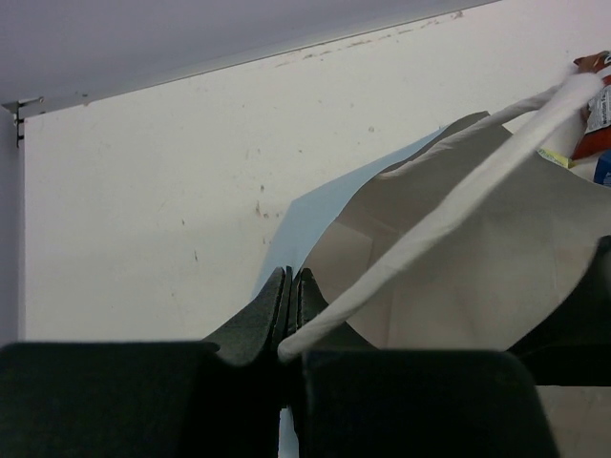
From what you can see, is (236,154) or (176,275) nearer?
(176,275)

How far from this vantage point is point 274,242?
17.46 inches

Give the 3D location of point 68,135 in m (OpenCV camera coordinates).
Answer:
(-0.343, -0.137, 0.518)

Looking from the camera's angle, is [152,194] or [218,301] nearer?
[218,301]

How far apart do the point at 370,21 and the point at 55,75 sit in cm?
46.6

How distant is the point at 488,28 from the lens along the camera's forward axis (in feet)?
1.76

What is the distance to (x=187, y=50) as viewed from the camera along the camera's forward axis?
54.2cm

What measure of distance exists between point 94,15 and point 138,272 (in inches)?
12.92

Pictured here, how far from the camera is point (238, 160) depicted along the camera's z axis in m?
0.49

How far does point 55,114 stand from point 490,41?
0.64 meters

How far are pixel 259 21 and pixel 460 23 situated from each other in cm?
29.5

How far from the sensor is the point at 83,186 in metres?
0.49

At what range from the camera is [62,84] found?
54.4cm

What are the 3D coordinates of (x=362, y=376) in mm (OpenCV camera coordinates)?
(4, 13, 33)

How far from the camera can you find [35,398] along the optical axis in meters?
0.03

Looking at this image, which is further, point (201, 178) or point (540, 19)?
point (540, 19)

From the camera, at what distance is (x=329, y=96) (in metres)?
0.51
